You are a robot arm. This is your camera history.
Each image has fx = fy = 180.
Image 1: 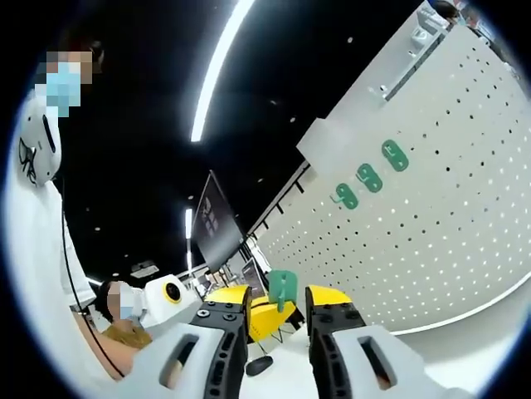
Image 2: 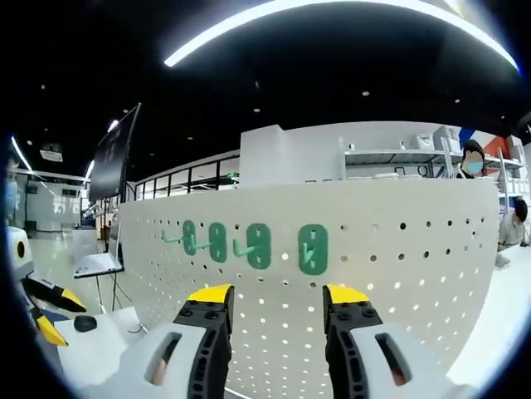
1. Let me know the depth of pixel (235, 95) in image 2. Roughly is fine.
Close to 7 feet.
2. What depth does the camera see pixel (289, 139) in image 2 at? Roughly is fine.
9 feet from the camera.
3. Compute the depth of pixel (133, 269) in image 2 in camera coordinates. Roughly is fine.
Looks like 1 foot.
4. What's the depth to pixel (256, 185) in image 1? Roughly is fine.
12 feet, roughly.
